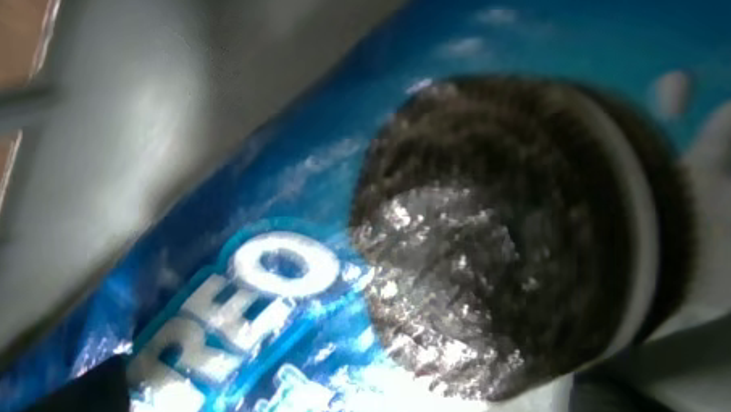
> Find the depth of the spot at (331, 375). Measure in millimetres. Format: JSON
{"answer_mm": 83}
> What distance is the spot at (338, 388) from the camera at? Measure in millimetres. Format: JSON
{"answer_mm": 84}
> From this vantage point, how far off is the spot at (181, 79)? Measure in millimetres. Format: JSON
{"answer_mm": 86}
> is the spot at (494, 288) closer than 40 mm to the camera
Format: JSON
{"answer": false}
> How far does the spot at (70, 144) lie from the point of view of this shot? Measure in millimetres. Format: JSON
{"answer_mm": 92}
